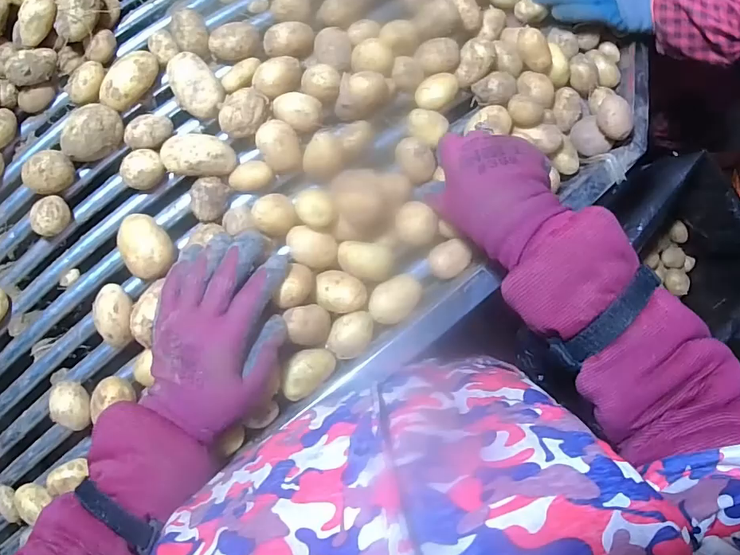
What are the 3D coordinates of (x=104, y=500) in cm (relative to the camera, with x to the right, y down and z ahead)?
(-20.2, 16.9, 30.3)

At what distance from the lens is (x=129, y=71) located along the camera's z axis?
394mm

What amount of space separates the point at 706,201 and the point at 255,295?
29.31 inches

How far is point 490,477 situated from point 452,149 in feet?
0.95

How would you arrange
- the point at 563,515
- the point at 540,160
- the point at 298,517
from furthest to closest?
1. the point at 540,160
2. the point at 298,517
3. the point at 563,515

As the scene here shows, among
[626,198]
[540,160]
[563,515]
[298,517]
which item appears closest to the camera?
[563,515]

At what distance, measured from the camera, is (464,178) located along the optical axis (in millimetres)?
386

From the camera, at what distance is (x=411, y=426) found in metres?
0.24

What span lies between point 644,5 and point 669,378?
1.376 ft

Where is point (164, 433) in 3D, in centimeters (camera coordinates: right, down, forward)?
(-15.3, 11.6, 32.9)

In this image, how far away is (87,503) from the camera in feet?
0.98

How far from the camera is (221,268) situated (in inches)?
14.78

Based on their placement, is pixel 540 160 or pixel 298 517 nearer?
pixel 298 517

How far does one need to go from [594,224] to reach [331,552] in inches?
10.93

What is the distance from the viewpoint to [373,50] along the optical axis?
43.8 centimetres

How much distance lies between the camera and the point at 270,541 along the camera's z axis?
0.623 feet

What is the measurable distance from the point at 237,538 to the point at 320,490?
0.05 meters

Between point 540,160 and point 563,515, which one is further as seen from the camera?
point 540,160

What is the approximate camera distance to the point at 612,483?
166 mm

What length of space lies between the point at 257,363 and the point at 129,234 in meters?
0.16

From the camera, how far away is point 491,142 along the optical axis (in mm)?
387

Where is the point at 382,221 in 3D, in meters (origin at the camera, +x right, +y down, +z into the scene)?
(0.011, -0.051, 0.443)

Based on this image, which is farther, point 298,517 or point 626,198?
point 626,198
